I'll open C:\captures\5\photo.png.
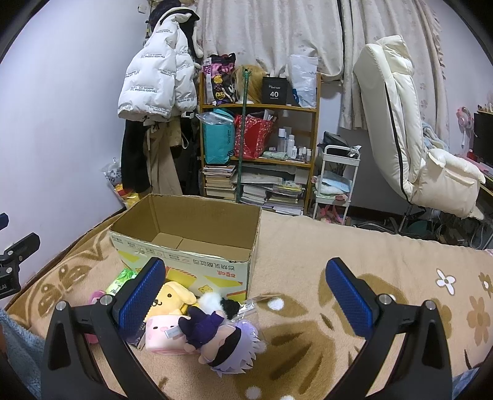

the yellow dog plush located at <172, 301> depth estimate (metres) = 0.240
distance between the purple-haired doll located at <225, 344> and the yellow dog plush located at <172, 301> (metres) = 0.104
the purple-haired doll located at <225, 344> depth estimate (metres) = 0.183
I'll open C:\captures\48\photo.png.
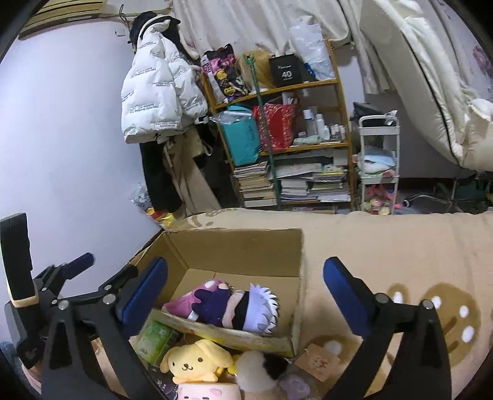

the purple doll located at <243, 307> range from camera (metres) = 0.219
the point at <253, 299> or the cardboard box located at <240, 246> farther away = cardboard box located at <240, 246>
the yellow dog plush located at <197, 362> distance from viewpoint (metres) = 0.172
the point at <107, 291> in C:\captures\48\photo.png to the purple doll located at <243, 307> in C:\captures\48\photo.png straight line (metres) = 0.164
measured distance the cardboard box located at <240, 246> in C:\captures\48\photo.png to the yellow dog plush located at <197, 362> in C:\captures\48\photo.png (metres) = 0.187
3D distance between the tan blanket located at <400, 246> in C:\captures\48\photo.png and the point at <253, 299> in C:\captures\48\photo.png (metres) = 0.298
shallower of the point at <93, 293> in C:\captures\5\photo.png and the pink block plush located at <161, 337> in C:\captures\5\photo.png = pink block plush located at <161, 337> in C:\captures\5\photo.png
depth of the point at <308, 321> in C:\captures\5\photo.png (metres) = 0.256
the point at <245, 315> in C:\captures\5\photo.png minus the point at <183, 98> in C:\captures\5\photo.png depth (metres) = -0.633
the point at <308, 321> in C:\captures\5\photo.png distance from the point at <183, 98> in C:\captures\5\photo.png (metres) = 1.101
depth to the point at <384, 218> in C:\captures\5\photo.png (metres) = 1.263
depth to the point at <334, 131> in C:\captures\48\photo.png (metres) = 0.896
